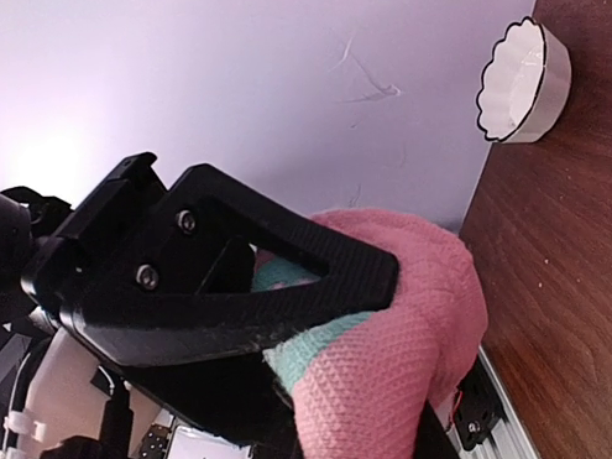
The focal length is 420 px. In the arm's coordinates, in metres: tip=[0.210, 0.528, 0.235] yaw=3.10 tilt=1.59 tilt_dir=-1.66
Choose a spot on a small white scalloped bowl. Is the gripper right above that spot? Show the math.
Small white scalloped bowl: pixel (526, 81)
Going straight down, the gripper lands at: (356, 396)
Gap right in the image ≈ 0.077 m
Gap up in the image ≈ 0.393 m
Image right, in the arm's axes = (cos(yaw), sin(yaw)) = (cos(3.10), sin(3.10)) = (-0.999, 0.042)
Image up, in the arm's axes = (-sin(yaw), cos(yaw)) = (-0.042, -0.999)
Move = gap right × image right + gap up × image up = 0.077 × (-0.999, 0.042) + 0.393 × (-0.042, -0.999) = (-0.093, -0.389) m
Goal = tip + move = (0.210, 0.528) + (-0.093, -0.389) = (0.117, 0.139) m
Distance to move = √((-0.093)² + (-0.389)²) = 0.400 m
Lined up (within 0.02 m)? 0.400 ≥ 0.02, so no
